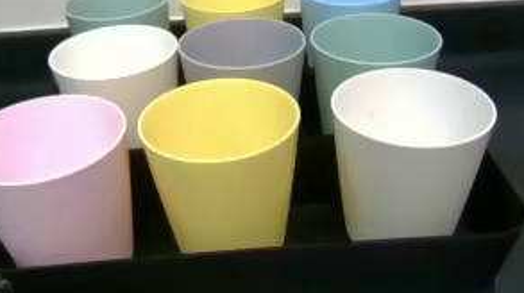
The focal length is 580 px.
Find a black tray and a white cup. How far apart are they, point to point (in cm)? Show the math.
Black tray: at (499, 236), depth ≈ 25.6 cm
White cup: at (412, 150), depth ≈ 24.1 cm
Gap in the image plane ≈ 5.7 cm
Depth gap = 25.6 - 24.1 = 1.5 cm
Total distance = √(gap in the image plane² + depth gap²) = √(5.7² + 1.5²) = 5.9 cm
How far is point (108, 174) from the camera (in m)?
0.254
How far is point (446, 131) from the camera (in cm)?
28.6
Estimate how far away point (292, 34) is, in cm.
35.0
